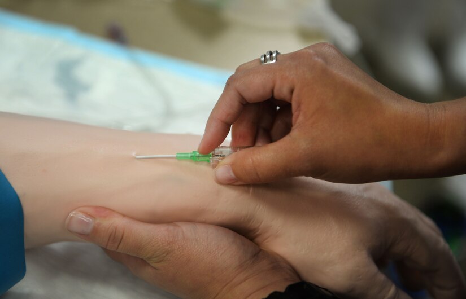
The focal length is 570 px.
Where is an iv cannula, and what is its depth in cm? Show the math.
Pixel: (199, 156)
Edges: (136, 158), (245, 147)
Size in pixels = √((245 − 136)² + (158 − 147)²) = 110 px
True size ≈ 6.2 cm
Depth = focal length × true size / size in pixels = 570 × 6.2 / 110 = 32.1 cm
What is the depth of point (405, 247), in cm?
35.3
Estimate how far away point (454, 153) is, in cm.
29.3
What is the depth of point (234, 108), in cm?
31.4
